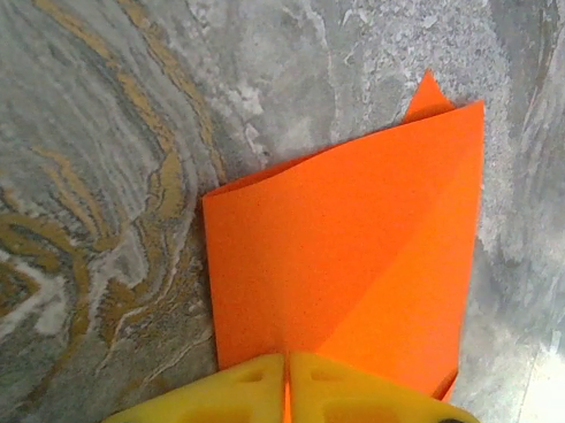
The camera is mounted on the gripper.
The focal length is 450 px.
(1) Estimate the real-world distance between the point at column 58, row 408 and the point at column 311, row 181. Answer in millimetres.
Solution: Roughly 55 mm.
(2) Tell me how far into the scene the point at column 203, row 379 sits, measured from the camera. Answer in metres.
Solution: Roughly 0.077 m.
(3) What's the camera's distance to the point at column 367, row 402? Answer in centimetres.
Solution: Roughly 7.0 cm.
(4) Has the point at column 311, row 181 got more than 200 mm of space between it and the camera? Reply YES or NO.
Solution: NO.
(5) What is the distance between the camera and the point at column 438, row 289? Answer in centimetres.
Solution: Roughly 13.7 cm.
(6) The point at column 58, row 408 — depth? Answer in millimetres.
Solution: Roughly 62 mm.
